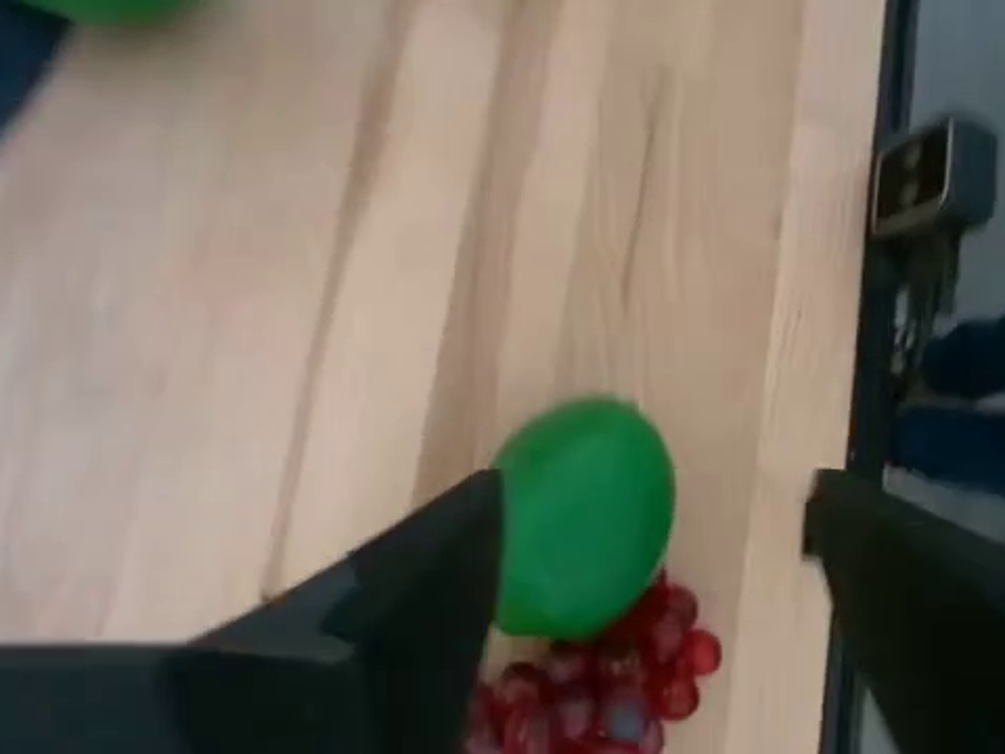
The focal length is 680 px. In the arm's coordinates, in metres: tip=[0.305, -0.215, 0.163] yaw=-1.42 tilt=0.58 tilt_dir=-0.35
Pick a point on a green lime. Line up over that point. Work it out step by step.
Green lime: at (585, 463)
Where the gripper would land: (521, 494)
Offset right in the image ≈ 0.021 m
Offset up in the image ≈ 0.010 m
Image right, in the arm's axes = (cos(yaw), sin(yaw)) = (cos(-1.42), sin(-1.42)) = (0.150, -0.989)
Image up, in the arm's axes = (-sin(yaw), cos(yaw)) = (0.989, 0.150)
Move = offset right * image right + offset up * image up = 0.021 * (0.150, -0.989) + 0.010 * (0.989, 0.150) = (0.013, -0.019) m
New position = tip + move = (0.305, -0.215) + (0.013, -0.019) = (0.318, -0.234) m
Length of the move = sqrt(0.013^2 + (-0.019)^2) = 0.023 m
Lined up already (within 0.02 m)? 0.023 >= 0.02, so no
